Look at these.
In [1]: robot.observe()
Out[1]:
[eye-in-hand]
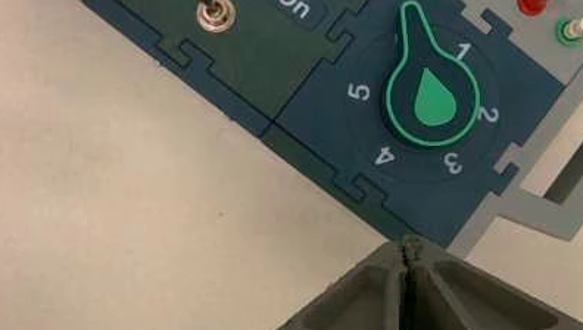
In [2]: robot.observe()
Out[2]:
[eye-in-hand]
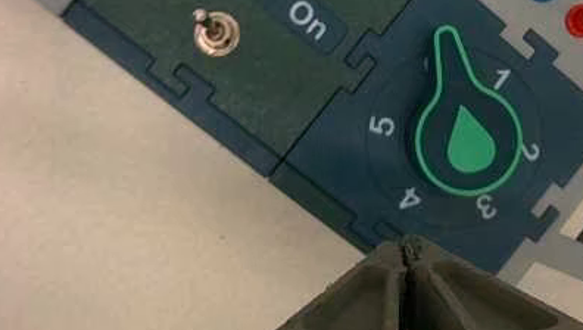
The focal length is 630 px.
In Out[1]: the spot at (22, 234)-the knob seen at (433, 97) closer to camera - the knob seen at (433, 97)
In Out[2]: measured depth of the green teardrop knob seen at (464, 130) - 23cm
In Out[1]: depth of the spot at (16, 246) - 38cm
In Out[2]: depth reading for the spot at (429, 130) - 23cm
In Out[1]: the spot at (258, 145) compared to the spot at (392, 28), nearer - the spot at (392, 28)
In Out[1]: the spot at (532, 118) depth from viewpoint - 29cm
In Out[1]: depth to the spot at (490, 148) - 29cm
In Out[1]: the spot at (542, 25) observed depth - 29cm
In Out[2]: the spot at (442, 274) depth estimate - 11cm
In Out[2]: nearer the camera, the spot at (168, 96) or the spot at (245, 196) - the spot at (168, 96)
